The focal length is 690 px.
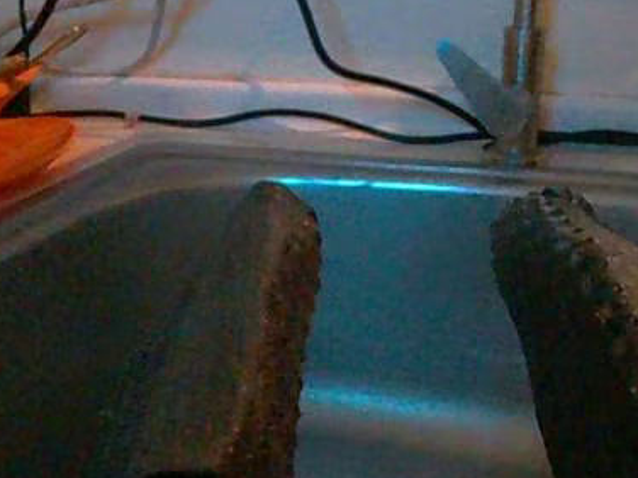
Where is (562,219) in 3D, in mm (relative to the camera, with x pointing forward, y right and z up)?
(87, 32, 3)

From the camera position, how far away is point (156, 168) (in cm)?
43.8

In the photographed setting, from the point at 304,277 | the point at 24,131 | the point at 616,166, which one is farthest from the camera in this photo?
the point at 24,131

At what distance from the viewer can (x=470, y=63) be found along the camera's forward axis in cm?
38.0

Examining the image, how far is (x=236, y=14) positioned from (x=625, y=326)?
46.8 cm

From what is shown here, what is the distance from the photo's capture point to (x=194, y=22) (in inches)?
19.86

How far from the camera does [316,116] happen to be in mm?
484

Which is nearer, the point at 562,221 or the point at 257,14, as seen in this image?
the point at 562,221

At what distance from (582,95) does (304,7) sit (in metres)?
0.193

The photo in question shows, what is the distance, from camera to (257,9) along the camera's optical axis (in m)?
0.485

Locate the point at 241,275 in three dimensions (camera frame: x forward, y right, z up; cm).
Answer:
(7.6, -0.8, -0.4)

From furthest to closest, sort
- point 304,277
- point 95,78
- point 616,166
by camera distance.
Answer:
point 95,78, point 616,166, point 304,277

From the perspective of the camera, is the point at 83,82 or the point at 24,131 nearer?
the point at 24,131

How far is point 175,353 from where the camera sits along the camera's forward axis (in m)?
0.068

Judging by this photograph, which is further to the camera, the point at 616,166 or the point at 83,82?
the point at 83,82

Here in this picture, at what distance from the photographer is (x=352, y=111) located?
474 millimetres

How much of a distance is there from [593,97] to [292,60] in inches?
8.32

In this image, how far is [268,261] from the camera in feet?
0.260

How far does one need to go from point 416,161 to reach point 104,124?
0.819 ft

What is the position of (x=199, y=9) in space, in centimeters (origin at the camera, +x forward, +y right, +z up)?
(49.9, -9.0, 17.2)

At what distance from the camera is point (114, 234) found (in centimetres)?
39.6

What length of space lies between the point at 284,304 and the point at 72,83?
0.526 meters

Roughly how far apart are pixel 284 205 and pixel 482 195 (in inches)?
11.97
